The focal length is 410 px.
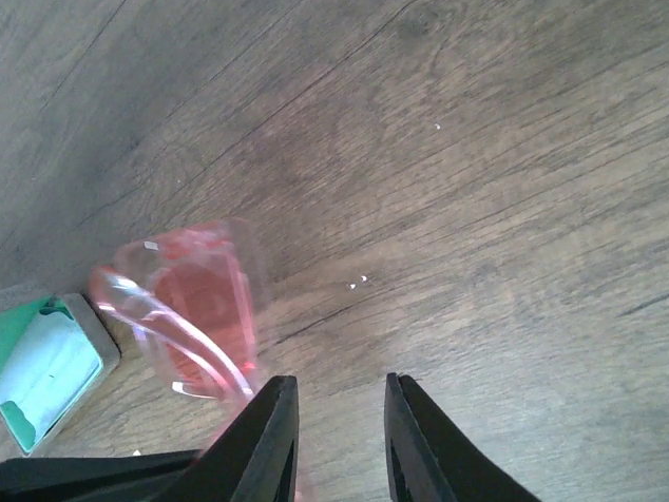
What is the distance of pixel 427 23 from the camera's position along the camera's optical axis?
7.16 inches

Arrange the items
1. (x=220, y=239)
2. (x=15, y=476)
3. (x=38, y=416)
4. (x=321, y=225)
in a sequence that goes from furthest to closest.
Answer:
(x=38, y=416), (x=220, y=239), (x=321, y=225), (x=15, y=476)

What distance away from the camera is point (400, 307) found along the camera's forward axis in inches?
8.18

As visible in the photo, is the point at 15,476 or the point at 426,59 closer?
the point at 15,476

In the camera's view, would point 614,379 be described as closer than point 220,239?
Yes

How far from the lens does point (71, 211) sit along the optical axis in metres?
0.31

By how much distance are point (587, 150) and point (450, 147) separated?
54mm

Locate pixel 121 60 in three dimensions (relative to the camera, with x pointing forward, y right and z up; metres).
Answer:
(0.262, -0.137, 0.122)

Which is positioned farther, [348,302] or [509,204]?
[348,302]

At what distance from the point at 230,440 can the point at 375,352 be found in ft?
0.53

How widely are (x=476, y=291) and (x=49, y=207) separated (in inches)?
12.52

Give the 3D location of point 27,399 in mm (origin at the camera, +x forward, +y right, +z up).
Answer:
(359, -271, -131)

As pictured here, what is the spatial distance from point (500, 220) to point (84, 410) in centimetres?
35.2

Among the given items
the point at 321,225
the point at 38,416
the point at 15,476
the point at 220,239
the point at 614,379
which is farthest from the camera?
the point at 38,416

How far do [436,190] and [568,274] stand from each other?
0.219 ft

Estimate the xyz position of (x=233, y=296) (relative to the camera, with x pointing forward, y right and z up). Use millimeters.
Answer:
(249, -61, -28)

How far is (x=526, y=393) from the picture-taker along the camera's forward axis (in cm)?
18.8

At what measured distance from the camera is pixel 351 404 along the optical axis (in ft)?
0.75

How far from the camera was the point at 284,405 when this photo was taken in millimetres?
81

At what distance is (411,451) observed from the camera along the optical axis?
0.232 feet

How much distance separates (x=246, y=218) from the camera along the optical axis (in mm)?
239

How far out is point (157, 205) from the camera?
0.878ft

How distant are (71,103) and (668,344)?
371 millimetres
